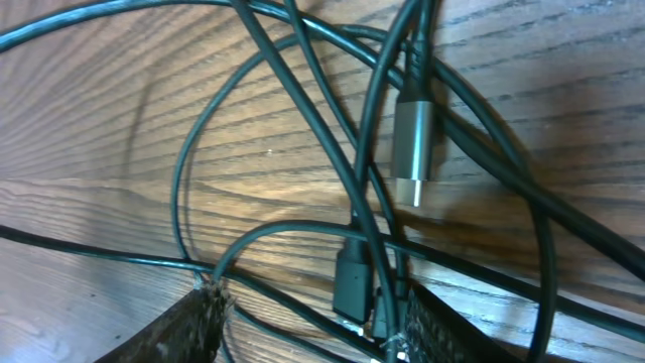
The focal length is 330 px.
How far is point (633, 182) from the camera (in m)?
0.08
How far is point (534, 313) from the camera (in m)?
0.10
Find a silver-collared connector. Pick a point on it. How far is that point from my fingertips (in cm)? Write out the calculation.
Where the fingertips would meet: at (318, 300), depth ≈ 9.5 cm
Silver-collared connector: at (413, 114), depth ≈ 9.1 cm
Ahead = object depth - fingertip depth = 9.1 - 9.5 = -0.4 cm
Right of the fingertips ≈ 2.6 cm
Down from the fingertips ≈ -5.3 cm
Straight-line distance = sqrt(ahead^2 + right^2 + down^2) = sqrt((-0.4)^2 + 2.6^2 + (-5.3)^2) = 5.9 cm
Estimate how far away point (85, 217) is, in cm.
23.0
